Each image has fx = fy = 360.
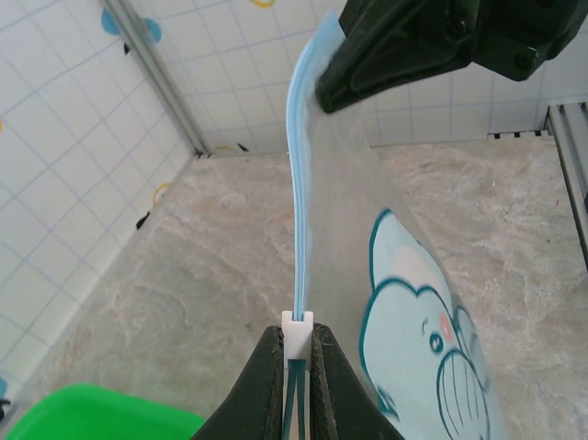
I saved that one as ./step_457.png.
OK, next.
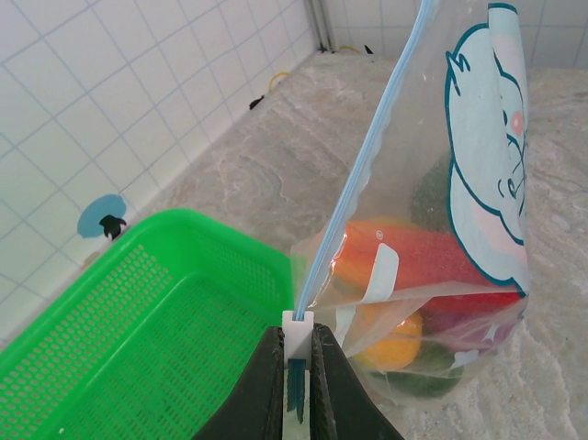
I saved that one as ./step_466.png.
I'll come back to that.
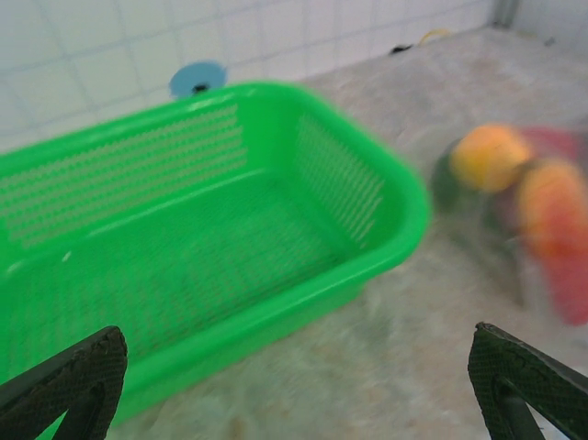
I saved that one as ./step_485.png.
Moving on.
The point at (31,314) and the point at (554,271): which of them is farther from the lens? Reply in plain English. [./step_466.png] Of the point at (31,314) and the point at (554,271), the one sitting further away is the point at (31,314).
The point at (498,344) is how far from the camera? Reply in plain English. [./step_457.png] The camera sees the point at (498,344) at a depth of 377 millimetres.
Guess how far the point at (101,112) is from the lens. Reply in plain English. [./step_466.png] The camera depth at the point at (101,112) is 559 millimetres.
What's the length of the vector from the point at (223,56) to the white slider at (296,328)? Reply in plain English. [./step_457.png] In the real scene, the point at (223,56) and the white slider at (296,328) are separated by 727 millimetres, point to point.
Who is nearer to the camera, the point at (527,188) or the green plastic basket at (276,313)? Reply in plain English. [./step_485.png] Of the point at (527,188) and the green plastic basket at (276,313), nearest the camera position is the green plastic basket at (276,313).
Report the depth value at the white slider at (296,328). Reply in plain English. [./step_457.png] The camera sees the white slider at (296,328) at a depth of 91 millimetres.
